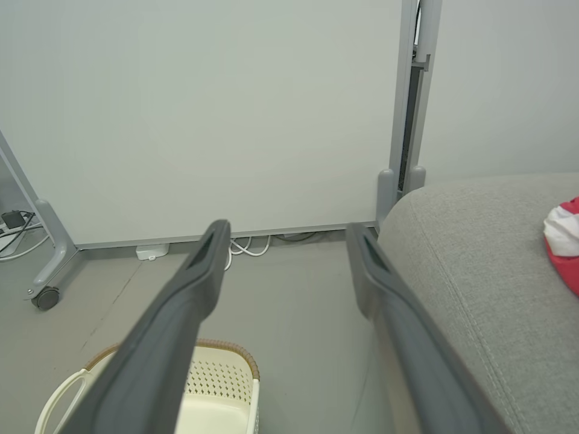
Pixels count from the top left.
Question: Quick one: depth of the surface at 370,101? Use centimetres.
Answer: 66.3 centimetres

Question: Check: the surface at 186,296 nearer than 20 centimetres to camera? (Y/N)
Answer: Y

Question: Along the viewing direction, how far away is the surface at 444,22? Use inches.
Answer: 22.5 inches

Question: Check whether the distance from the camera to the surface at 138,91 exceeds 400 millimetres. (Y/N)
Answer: Y

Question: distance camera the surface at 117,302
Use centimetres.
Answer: 78.6 centimetres

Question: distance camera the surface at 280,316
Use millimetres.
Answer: 703 millimetres

